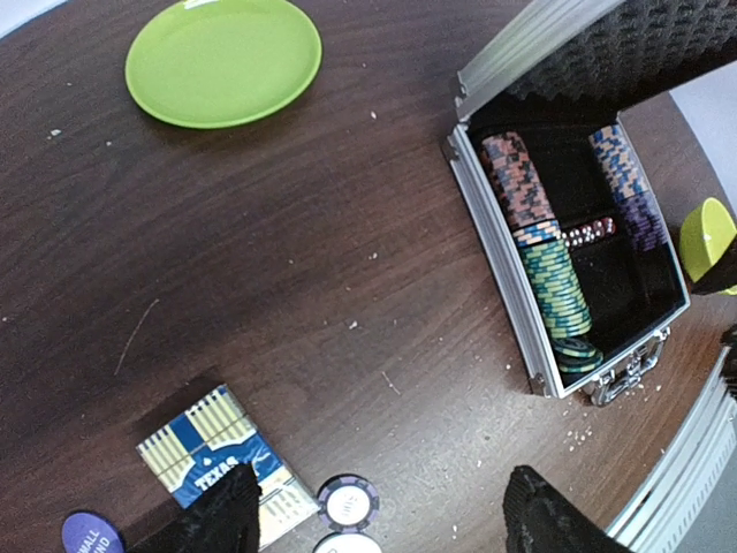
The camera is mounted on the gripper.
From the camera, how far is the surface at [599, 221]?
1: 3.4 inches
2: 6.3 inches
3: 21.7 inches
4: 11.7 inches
4
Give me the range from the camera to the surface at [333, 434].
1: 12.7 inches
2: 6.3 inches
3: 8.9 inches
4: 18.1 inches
3
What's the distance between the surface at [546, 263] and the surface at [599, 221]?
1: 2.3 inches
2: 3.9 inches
2
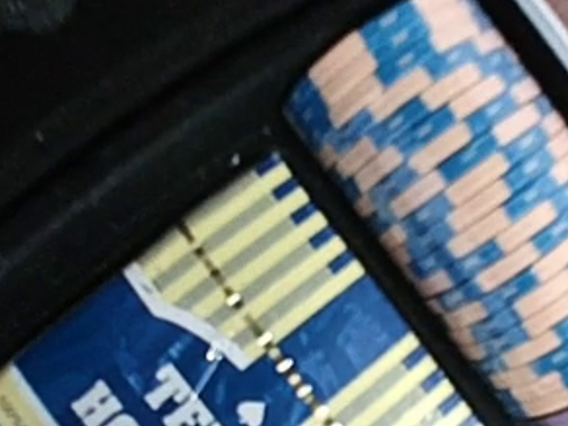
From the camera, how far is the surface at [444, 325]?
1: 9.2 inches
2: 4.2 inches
2
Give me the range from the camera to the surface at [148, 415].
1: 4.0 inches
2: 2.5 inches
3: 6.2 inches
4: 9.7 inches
1
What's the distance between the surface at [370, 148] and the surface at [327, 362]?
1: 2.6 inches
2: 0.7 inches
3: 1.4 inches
3
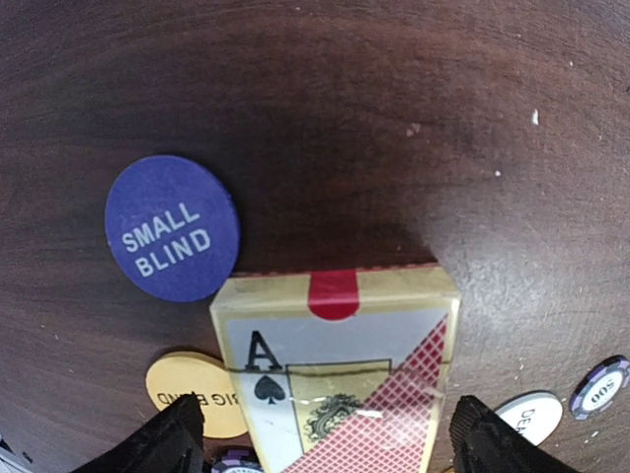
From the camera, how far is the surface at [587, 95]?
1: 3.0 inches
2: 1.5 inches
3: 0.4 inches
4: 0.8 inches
1
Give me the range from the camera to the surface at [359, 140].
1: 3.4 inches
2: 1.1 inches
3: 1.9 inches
1
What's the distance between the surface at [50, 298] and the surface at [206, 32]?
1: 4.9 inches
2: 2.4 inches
1
